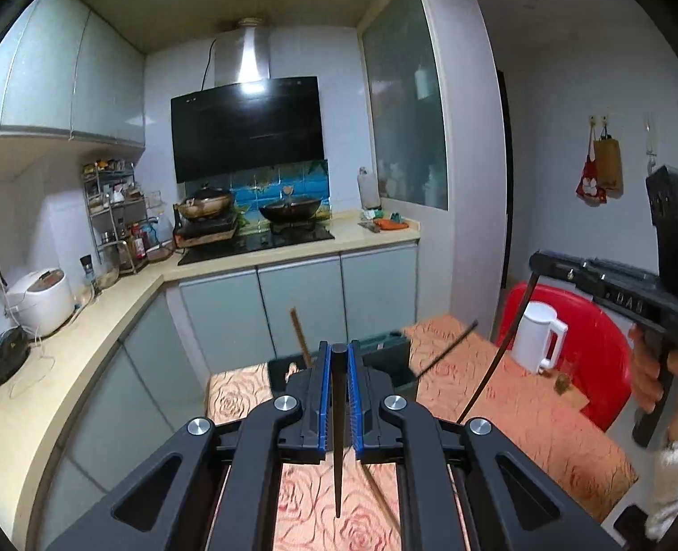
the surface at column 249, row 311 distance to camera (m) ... 1.19
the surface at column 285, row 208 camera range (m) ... 1.21
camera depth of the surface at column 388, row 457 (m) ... 0.06
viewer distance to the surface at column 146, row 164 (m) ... 1.28
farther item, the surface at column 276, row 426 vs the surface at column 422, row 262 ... surface at column 422, row 262
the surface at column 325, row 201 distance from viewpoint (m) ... 1.66
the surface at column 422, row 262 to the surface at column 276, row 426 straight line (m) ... 1.28
